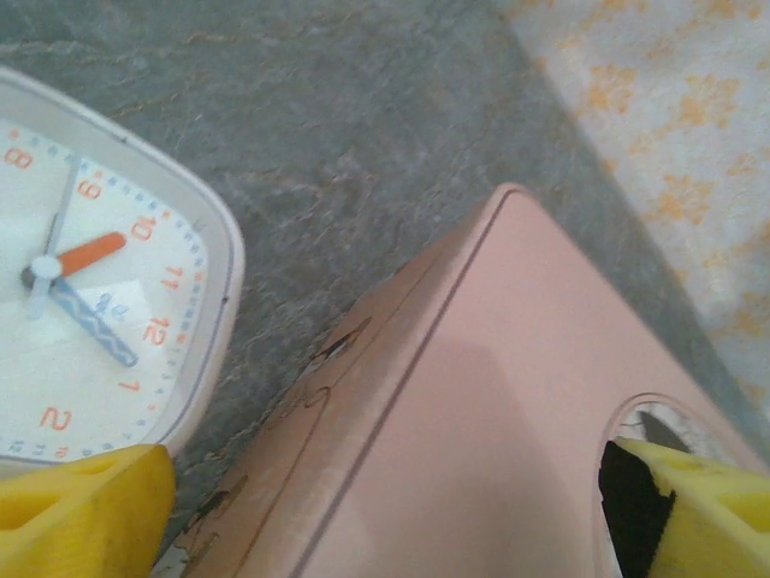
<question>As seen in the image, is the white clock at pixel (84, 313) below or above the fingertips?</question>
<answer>The white clock at pixel (84, 313) appears above the fingertips in the image.</answer>
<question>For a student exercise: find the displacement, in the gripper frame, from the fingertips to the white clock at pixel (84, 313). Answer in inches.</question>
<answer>Travel 2.8 in to the left, 0.7 in up and 1.1 in forward.</answer>
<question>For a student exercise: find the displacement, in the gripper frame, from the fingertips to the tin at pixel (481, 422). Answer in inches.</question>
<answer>Travel 0.8 in to the right, 0.1 in up and 0.4 in forward.</answer>
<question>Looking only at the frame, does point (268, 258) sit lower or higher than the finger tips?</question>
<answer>In the frame, point (268, 258) appears higher than the finger tips.</answer>
